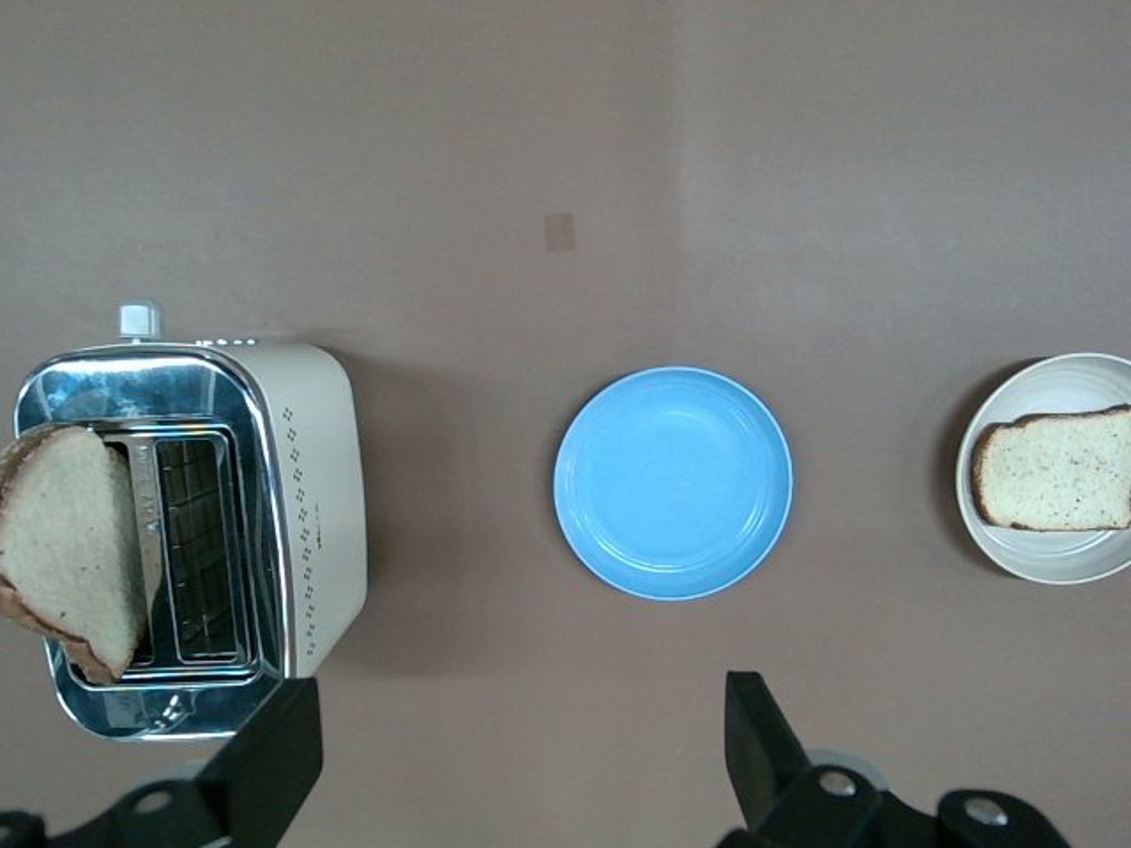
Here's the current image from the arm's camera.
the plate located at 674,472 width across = 0.200 metres
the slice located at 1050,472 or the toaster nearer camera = the toaster
